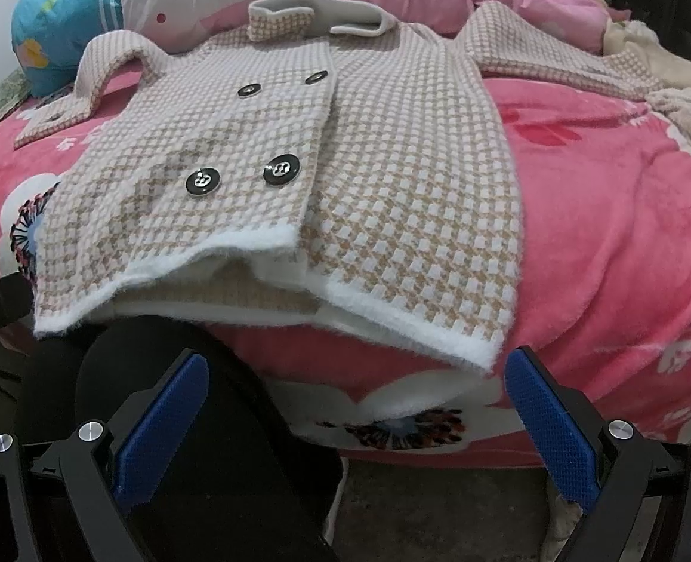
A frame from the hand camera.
I want to know how far the spot at pixel column 615, row 151 is from the camera. No need to be exact.
=> 27 cm
Range to the spot at pixel column 340, row 46? No need to be exact.
=> 44 cm
depth of the spot at pixel column 308, row 338
No need to be exact.
=> 22 cm
